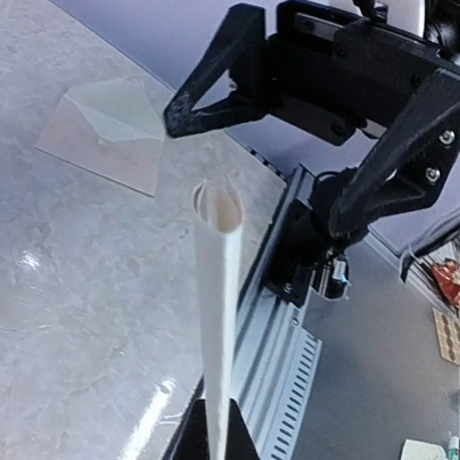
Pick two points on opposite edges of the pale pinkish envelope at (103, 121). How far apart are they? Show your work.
Actual span ≈ 15.8 cm
Opposite edges: (58, 103), (163, 146)
Apparent span = sqrt((163 - 58)^2 + (146 - 103)^2) = 113 px
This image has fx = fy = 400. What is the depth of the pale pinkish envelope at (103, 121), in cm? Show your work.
Distance = focal length * actual span / apparent span = 400 * 15.8 / 113 = 55.9 cm
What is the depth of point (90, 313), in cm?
36.8
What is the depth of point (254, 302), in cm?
48.8
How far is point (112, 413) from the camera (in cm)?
32.1
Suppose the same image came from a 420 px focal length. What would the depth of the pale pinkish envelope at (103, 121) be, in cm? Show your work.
Distance = focal length * actual span / apparent span = 420 * 15.8 / 113 = 58.7 cm
